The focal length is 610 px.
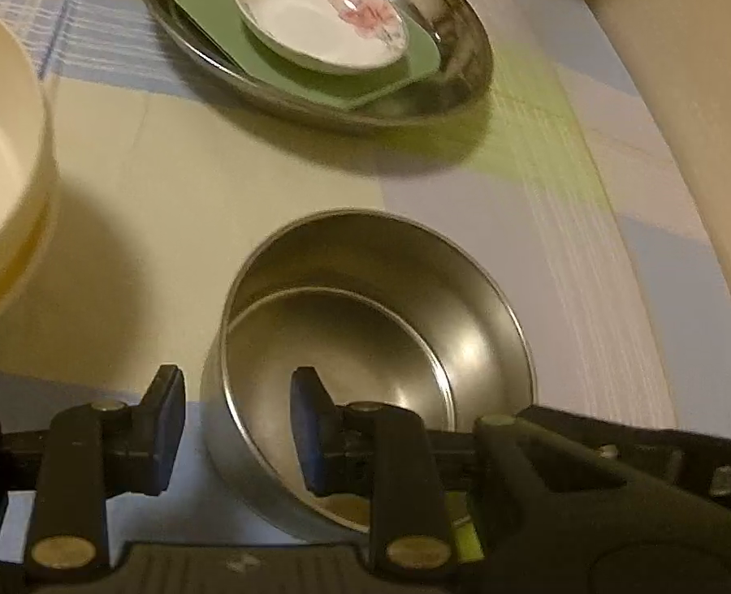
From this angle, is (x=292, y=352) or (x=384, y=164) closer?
(x=292, y=352)

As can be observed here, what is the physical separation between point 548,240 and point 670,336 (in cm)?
10.6

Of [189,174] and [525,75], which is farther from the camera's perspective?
[525,75]

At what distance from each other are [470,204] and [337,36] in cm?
12.5

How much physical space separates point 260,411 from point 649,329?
0.251 meters

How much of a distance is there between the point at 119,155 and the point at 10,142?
8.7cm

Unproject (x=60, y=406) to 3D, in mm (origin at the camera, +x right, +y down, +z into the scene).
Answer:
(-101, 40, 185)

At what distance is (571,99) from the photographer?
425 millimetres

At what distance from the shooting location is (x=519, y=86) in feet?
1.313

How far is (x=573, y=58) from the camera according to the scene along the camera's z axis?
0.466 metres

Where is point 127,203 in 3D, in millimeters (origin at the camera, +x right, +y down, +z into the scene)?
(-97, -38, 231)

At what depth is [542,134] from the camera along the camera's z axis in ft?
1.258

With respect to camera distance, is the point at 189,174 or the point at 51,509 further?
the point at 189,174

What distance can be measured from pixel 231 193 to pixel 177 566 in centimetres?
21.4

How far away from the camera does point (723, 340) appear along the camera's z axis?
0.370m

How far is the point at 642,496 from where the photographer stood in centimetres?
7.5

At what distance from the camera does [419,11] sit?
35.6 cm

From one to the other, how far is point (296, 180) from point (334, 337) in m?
0.091

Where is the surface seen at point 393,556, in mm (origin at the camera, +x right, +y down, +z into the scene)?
(4, 30, 65)

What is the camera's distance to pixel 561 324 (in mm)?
304

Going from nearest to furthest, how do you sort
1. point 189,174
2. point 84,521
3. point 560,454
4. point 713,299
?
1. point 84,521
2. point 560,454
3. point 189,174
4. point 713,299

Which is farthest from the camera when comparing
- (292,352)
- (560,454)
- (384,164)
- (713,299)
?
(713,299)

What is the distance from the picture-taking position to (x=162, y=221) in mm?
235
